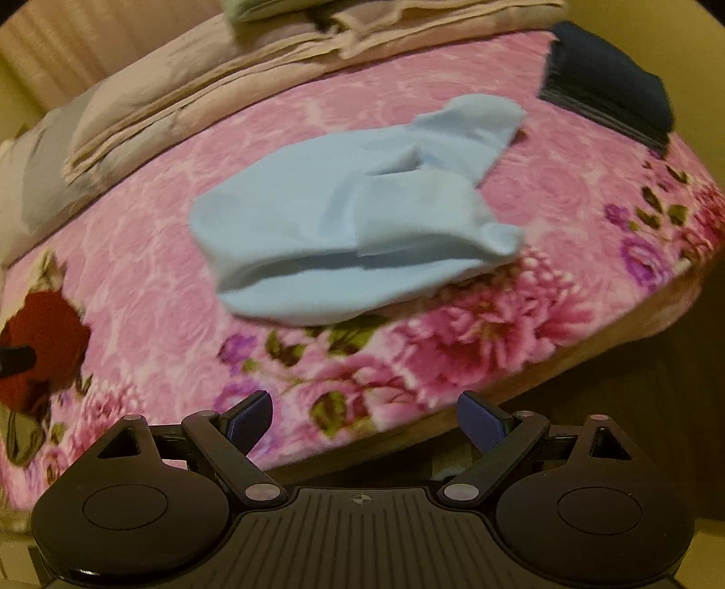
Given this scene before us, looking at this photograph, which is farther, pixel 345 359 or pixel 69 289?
pixel 69 289

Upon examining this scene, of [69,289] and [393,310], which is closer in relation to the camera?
[393,310]

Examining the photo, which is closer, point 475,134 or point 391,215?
point 391,215

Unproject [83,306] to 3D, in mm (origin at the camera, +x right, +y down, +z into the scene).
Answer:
(-580, -12, 534)

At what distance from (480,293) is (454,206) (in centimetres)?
11.9

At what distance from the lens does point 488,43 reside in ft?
2.114

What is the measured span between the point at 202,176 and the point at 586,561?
73.7cm

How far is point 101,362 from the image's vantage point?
47.4 centimetres

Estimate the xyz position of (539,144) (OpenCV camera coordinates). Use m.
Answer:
(0.321, -0.300, 0.491)

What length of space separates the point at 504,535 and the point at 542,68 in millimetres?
931

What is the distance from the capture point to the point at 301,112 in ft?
2.024

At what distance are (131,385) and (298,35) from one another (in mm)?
787

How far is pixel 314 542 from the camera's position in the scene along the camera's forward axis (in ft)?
0.147

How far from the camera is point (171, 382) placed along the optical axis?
43.6cm

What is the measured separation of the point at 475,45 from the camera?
0.646 m

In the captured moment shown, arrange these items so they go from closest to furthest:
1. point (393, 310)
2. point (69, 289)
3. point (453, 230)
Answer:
point (453, 230) < point (393, 310) < point (69, 289)

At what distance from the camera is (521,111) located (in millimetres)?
459

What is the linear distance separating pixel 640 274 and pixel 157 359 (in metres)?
0.744

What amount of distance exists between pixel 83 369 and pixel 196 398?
11.91 inches

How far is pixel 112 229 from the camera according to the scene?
602mm

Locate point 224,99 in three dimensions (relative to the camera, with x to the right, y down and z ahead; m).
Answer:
(-0.307, -0.483, 0.614)

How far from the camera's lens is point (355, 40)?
0.584m

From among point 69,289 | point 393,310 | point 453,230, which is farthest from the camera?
point 69,289
